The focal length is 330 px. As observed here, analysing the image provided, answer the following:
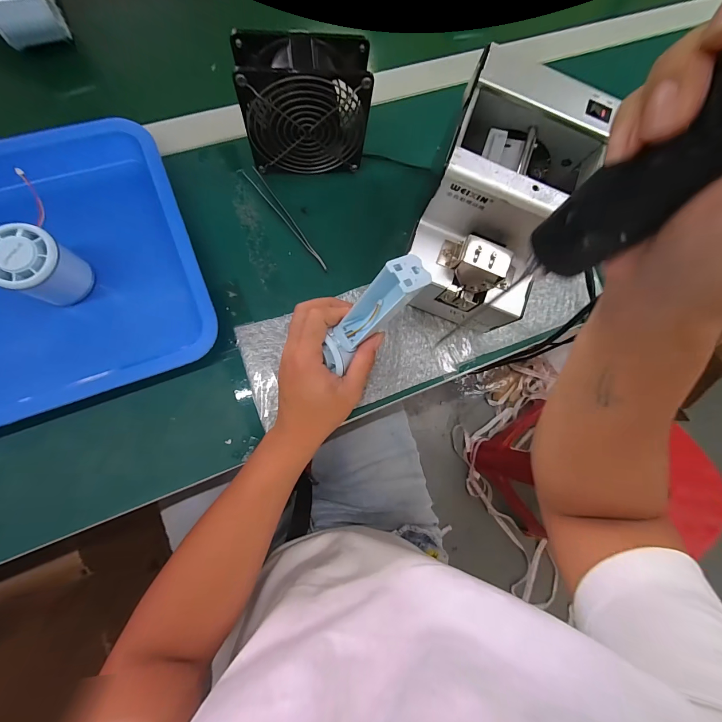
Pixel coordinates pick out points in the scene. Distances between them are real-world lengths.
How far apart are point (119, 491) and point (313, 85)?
41.6 centimetres

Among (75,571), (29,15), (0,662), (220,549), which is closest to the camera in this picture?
(220,549)

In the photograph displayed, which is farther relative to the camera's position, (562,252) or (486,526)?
(486,526)

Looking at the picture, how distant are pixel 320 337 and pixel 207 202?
20.8 cm

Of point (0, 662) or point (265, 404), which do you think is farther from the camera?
point (0, 662)

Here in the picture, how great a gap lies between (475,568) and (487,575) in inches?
1.52

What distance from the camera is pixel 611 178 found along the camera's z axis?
0.137 meters

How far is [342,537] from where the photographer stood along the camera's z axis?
373mm

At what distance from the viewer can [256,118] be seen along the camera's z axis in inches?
12.11

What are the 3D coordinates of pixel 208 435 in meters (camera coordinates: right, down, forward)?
(-0.159, 0.077, 0.343)

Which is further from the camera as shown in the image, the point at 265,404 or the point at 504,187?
the point at 265,404

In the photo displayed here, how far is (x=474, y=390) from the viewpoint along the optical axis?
114.0 centimetres

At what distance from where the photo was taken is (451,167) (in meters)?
0.245

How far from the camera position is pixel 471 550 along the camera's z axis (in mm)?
1056

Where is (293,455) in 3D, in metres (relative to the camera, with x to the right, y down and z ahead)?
(-0.061, 0.084, 0.297)

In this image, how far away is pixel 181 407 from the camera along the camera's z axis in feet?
1.135

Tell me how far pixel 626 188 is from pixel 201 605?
39.0cm

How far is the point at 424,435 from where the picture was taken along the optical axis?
1.127 m

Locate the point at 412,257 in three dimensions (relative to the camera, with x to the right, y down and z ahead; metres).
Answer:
(0.036, -0.073, 0.233)

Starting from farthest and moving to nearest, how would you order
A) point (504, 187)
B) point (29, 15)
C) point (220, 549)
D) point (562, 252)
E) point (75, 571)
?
1. point (75, 571)
2. point (29, 15)
3. point (220, 549)
4. point (504, 187)
5. point (562, 252)

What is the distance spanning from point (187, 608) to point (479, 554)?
1022mm

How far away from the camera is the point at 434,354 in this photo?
1.226 feet

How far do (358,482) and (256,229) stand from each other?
0.370 meters
